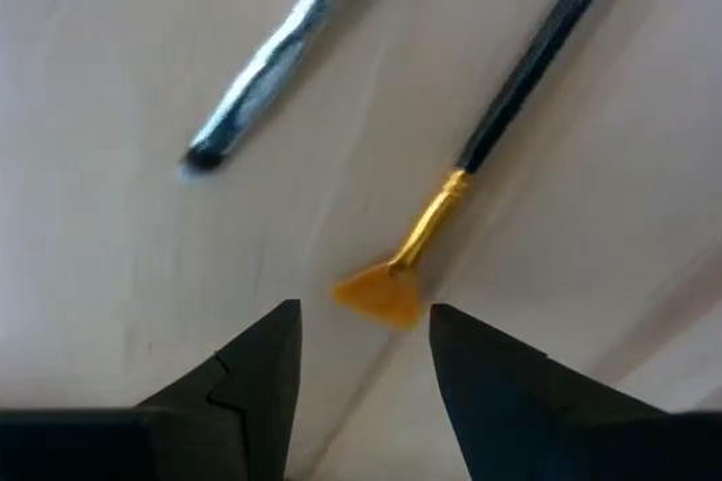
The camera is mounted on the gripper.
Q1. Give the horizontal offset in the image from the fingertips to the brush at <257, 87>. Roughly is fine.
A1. Left by 0.02 metres.

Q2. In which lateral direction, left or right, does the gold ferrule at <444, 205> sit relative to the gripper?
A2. Right.

